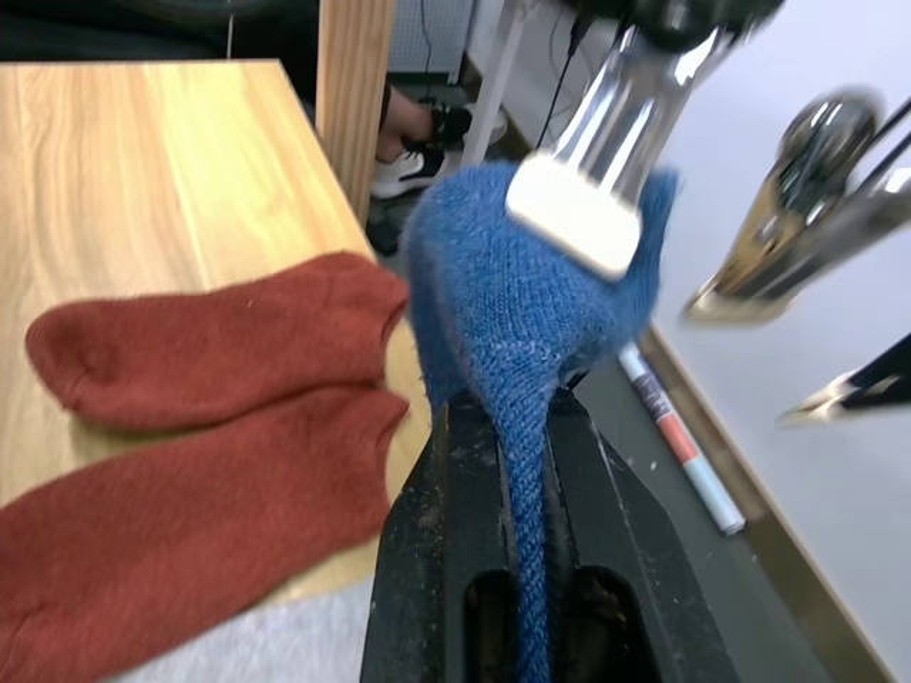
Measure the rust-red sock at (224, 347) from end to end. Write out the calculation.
True size ≈ 17.1 cm
Edges: (45, 381), (399, 315)
Size in the image = √((399 − 45)² + (381 − 315)²) = 360 px
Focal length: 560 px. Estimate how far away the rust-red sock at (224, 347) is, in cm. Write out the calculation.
Distance = focal length × true size ÷ size in the image = 560 × 17.1 ÷ 360 = 26.6 cm
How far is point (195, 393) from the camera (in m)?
0.266
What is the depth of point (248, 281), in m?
0.320
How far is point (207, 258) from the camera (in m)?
0.328
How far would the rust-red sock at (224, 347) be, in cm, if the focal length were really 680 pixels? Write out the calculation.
Distance = focal length × true size ÷ size in the image = 680 × 17.1 ÷ 360 = 32.3 cm
